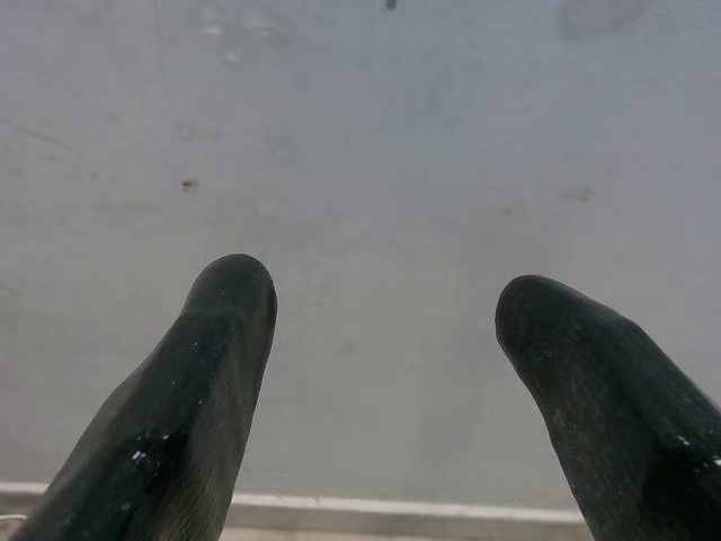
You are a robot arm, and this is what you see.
What is the depth value of the point at column 334, row 143 in centimeters? 45.5 centimetres
I need to know: is the grey wall at column 372, row 135 over 30 centimetres from the camera? (yes/no) yes
how much deeper in the frame is the point at column 63, row 230 than the point at column 555, row 347
I need it in centimeters. 42.2 centimetres
Distance from the grey wall at column 372, row 135 to the point at column 555, row 347 in centimeters? 39.8 centimetres
